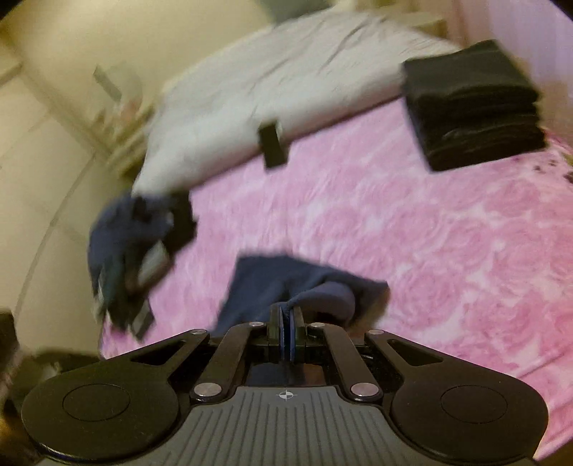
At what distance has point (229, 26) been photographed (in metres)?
1.30

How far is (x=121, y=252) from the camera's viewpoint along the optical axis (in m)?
0.63

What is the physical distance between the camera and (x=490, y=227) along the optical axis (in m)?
0.38

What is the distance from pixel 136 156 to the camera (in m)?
1.62

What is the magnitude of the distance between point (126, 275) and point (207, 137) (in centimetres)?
53.1

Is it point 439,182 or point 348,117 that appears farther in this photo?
point 348,117

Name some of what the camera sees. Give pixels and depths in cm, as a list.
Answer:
- small dark box (274, 145): 78.3 cm
- grey duvet (272, 82): 99.5 cm

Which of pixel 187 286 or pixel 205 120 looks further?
pixel 205 120

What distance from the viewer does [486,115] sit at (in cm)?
39.8

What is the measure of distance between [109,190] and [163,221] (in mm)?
1474

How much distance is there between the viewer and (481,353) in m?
0.28

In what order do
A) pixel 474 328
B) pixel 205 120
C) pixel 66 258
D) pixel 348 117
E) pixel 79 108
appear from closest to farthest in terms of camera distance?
pixel 474 328 < pixel 348 117 < pixel 205 120 < pixel 66 258 < pixel 79 108

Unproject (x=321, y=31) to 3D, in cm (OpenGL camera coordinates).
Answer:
(16.6, 110.3, -102.8)

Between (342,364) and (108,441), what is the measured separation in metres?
0.06

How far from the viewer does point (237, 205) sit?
0.76m

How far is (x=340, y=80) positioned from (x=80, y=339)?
177.7 cm

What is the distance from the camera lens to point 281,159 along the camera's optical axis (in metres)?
0.78

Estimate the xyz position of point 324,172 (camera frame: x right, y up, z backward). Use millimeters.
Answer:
(92, 192, -669)
